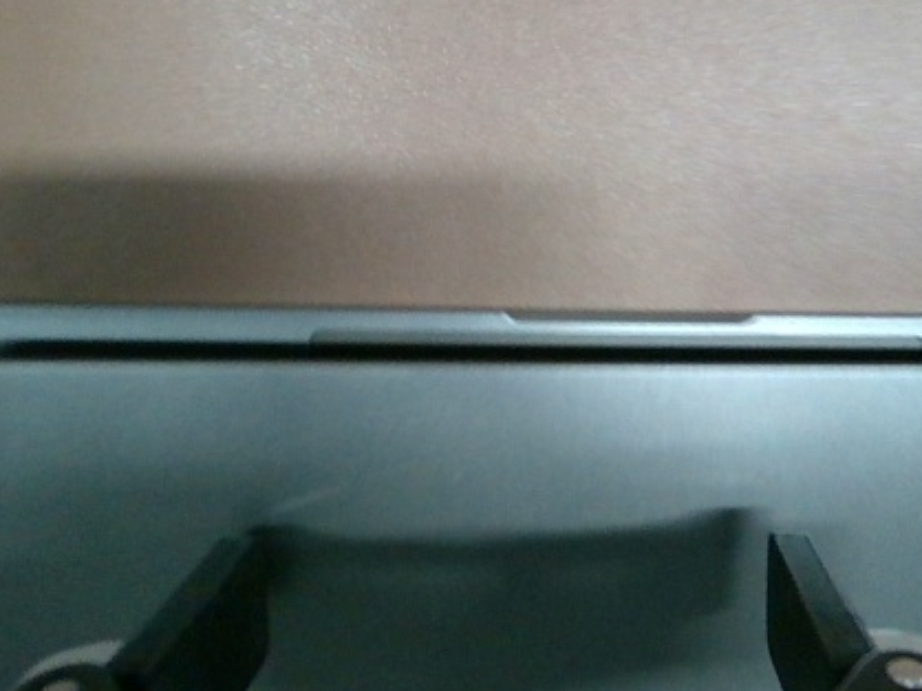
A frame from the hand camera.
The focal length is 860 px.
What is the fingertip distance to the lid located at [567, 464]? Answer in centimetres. 1.9
